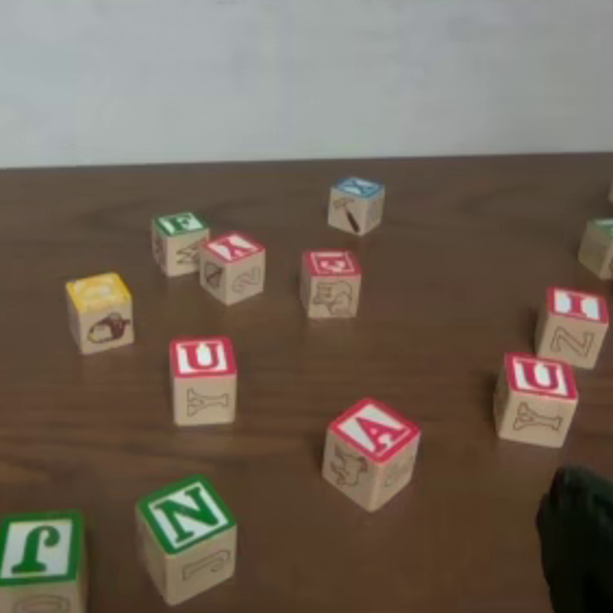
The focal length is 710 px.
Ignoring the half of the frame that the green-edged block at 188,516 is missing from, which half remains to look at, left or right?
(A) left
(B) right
A
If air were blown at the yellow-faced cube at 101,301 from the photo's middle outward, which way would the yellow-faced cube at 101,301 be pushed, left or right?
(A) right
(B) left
B
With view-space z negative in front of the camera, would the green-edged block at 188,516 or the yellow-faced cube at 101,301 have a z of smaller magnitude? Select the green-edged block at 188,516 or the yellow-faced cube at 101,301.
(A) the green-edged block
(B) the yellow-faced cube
A
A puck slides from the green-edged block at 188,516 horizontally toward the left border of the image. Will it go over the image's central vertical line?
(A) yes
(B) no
B
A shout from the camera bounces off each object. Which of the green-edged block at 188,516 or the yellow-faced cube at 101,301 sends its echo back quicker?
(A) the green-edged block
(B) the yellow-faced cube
A
